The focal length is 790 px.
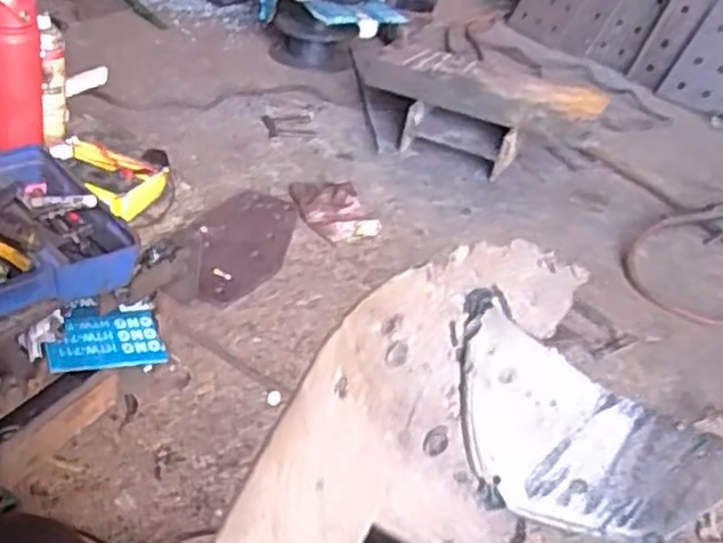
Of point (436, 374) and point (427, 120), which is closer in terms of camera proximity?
point (436, 374)

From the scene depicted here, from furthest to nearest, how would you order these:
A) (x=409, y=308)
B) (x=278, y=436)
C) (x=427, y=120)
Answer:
(x=427, y=120)
(x=409, y=308)
(x=278, y=436)

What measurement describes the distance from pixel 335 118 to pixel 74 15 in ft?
3.64

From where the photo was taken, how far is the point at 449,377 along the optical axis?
34.5 cm

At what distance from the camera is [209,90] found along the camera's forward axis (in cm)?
220.6

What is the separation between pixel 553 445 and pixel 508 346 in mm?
45

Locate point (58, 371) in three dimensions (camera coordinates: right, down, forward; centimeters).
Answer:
(-43.7, 14.3, 107.6)

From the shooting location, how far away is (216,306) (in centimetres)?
143.0

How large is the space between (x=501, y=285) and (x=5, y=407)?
0.86 meters

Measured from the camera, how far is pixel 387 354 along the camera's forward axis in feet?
1.06

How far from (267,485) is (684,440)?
0.575ft

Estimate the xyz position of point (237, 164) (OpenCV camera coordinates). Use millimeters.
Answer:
(-297, -249, 1856)

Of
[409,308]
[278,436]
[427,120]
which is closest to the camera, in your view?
[278,436]

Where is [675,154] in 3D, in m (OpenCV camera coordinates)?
(0.814, -0.308, 2.466)

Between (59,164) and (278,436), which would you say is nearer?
(278,436)

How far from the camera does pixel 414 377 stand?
0.34 meters

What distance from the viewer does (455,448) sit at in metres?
0.34

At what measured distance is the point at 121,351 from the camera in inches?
44.59

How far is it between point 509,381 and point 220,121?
1823mm

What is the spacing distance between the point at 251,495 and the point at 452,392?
118 millimetres

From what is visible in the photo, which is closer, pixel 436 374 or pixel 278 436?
pixel 278 436

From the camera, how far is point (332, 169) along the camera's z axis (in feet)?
6.60

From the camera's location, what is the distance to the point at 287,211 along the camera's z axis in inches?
67.36
